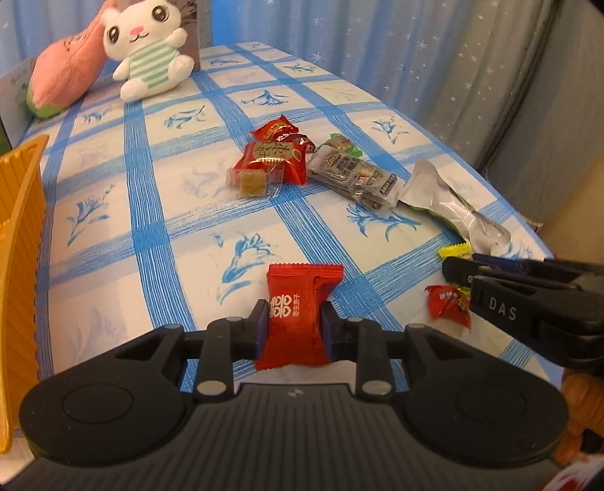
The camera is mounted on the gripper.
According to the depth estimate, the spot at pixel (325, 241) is 21.0 cm from the camera.
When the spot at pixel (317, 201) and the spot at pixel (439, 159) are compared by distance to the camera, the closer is the spot at pixel (317, 201).
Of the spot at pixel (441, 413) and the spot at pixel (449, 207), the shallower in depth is the spot at pixel (441, 413).
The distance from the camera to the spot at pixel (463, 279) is 16.7 cm.
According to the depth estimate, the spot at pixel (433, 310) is 17.3 cm from the camera.
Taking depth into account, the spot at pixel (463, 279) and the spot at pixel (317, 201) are 13.2 cm apart.
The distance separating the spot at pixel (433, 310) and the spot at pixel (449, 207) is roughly 9.4 cm.
